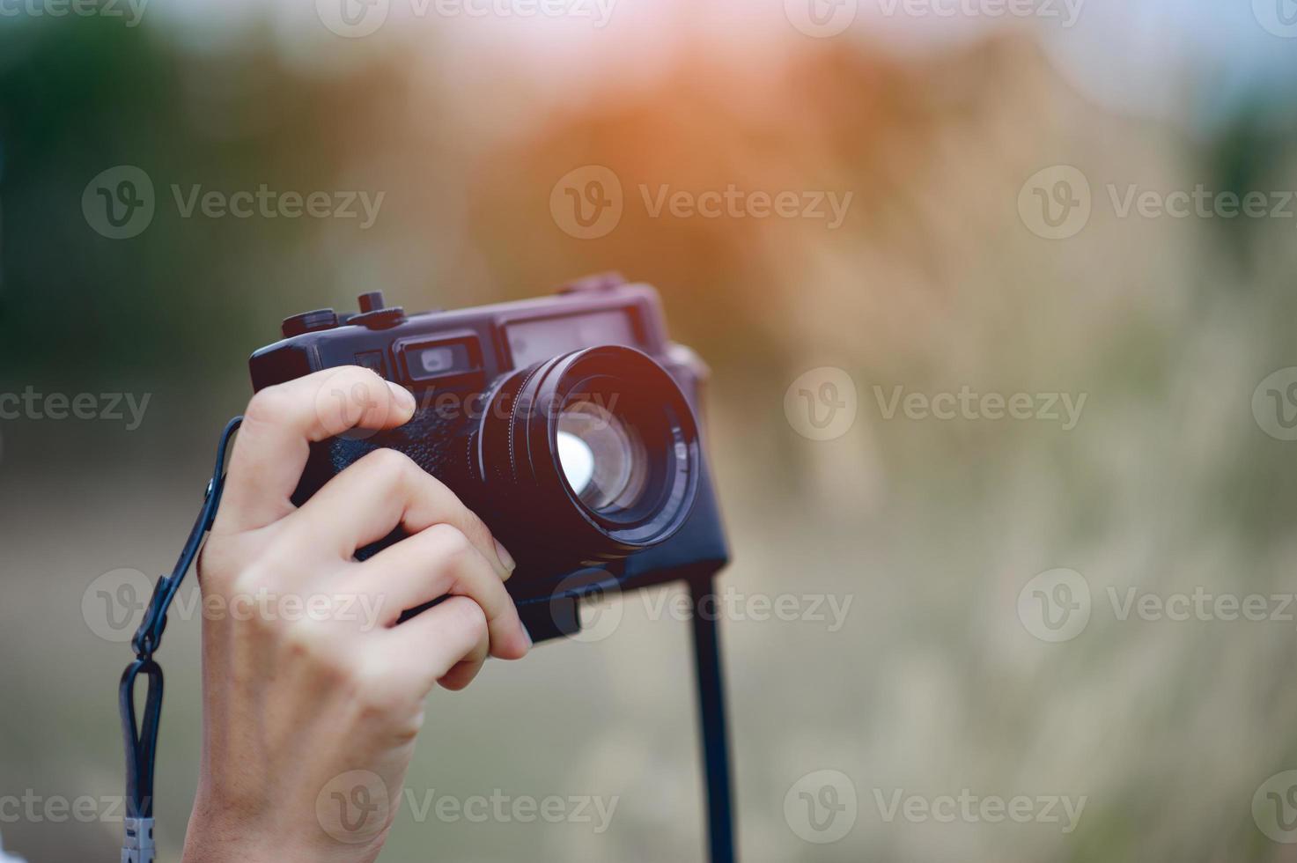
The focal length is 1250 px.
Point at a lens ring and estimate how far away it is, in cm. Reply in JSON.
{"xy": [614, 457], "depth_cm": 34.4}
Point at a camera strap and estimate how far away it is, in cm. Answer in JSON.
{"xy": [152, 674], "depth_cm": 29.4}
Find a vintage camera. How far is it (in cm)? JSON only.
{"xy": [537, 433], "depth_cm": 30.4}
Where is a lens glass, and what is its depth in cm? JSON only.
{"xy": [600, 457], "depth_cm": 34.4}
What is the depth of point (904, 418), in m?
0.49
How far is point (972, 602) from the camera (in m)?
0.48
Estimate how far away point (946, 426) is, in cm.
48.4
